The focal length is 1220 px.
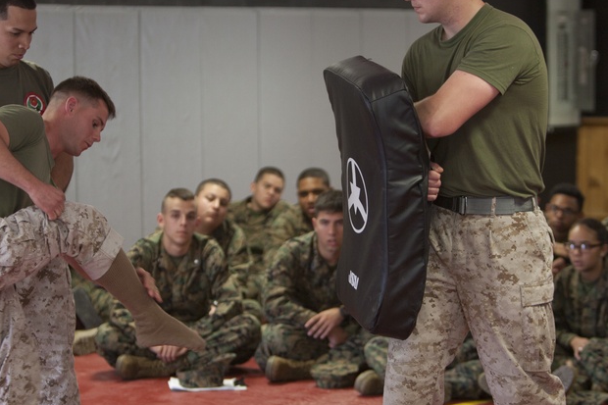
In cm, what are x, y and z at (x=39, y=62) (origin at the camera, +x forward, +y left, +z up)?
(891, 192, 102)

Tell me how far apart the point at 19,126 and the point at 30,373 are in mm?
816

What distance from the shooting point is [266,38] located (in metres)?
9.81

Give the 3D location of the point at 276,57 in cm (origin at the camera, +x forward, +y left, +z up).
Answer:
(985, 22, 117)

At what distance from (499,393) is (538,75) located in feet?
3.25

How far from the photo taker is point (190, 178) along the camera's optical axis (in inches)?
378

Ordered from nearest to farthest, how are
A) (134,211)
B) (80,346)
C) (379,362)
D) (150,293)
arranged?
(150,293) < (379,362) < (80,346) < (134,211)

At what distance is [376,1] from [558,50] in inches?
84.3

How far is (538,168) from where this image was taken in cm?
384

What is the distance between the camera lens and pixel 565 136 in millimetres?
12038

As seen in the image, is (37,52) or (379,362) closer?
(379,362)

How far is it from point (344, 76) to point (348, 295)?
0.71 m

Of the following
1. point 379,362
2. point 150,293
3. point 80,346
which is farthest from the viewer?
point 80,346

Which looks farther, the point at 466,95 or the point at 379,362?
the point at 379,362

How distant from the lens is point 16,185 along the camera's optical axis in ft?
13.1

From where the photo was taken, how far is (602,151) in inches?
477

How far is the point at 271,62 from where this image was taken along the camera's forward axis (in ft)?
32.3

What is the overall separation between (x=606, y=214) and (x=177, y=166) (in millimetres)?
4796

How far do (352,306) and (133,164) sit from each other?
18.7 feet

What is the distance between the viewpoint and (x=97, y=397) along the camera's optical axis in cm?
630

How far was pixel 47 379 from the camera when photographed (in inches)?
173

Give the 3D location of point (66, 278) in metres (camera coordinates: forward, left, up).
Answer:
(4.41, 0.86, -0.27)

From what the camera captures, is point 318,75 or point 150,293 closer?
point 150,293
